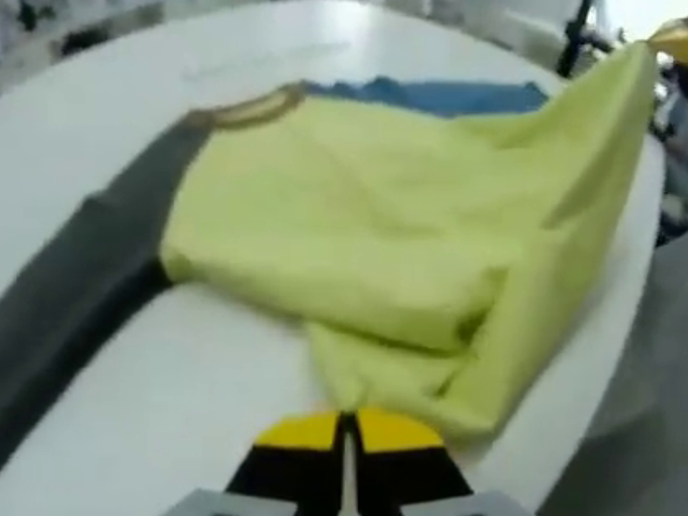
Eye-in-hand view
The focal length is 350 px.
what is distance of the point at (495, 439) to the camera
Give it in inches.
6.0 in
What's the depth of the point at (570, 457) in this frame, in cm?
14.1 cm
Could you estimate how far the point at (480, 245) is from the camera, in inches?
8.3 in
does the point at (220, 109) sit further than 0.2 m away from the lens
yes
